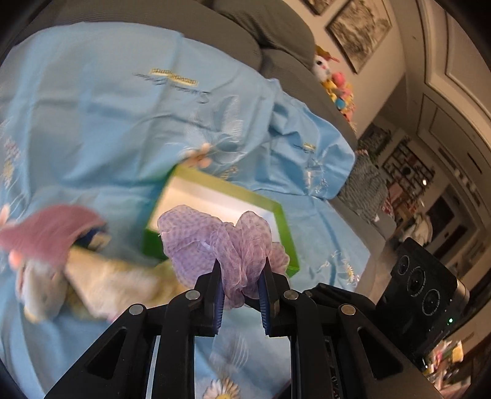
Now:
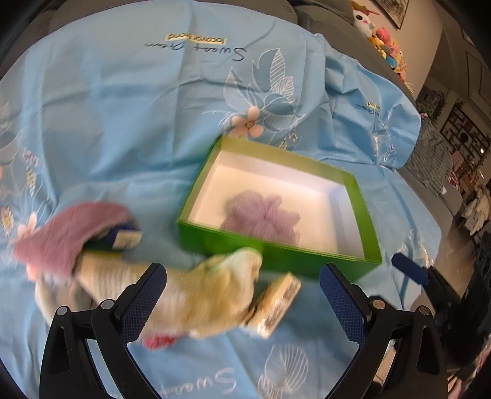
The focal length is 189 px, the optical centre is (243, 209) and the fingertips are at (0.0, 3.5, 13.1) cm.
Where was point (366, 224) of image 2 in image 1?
[287, 242]
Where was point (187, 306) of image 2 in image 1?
[151, 297]
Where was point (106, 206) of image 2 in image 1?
[83, 210]
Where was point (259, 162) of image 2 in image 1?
[204, 189]
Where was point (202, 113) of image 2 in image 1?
[165, 144]
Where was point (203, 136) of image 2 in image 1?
[162, 163]
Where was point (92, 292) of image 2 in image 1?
[76, 281]
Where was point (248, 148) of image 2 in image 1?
[196, 177]
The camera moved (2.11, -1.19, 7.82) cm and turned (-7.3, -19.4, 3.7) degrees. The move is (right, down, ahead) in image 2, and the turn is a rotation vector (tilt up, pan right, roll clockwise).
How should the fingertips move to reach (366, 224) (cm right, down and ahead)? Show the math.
Match in image 1: (287, 242)
Lens distortion: too large to triangulate
Depth by eye ≈ 25.7 cm
Right of the camera ≈ 19.7 cm
Down from the camera ≈ 2.5 cm
From the fingertips = (right, down, depth) - fingertips = (19.7, 2.5, 25.7) - (0.0, 3.5, 13.1) = (19.7, -1.0, 12.6) cm
Would the fingertips close on that exact spot? no
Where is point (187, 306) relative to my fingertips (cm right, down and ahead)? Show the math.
Match in image 1: (151, 297)
Lens distortion: large, but it has little effect on this depth
Corrected for the turn = (151, 297) rotated by (7.3, 19.4, -3.7) degrees = (228, 266)
Disparity in x = 228 - 187 = 41 px
Pixels from centre = 228 - 243 = -15 px
Depth = (focal length · move right - pixels from centre · move ahead) / disparity = (189 · 2.11 - (-15) · 7.82) / 41 = (398.79 - (-117.3)) / 41 = 516.09 / 41 = 12.6 cm
Right of the camera ≈ -4.2 cm
Down from the camera ≈ 7.4 cm
From the fingertips = (right, down, depth) - fingertips = (-4.2, 7.4, 12.6) - (0.0, 3.5, 13.1) = (-4.2, 3.9, -0.5) cm
Would the fingertips close on that exact spot? no
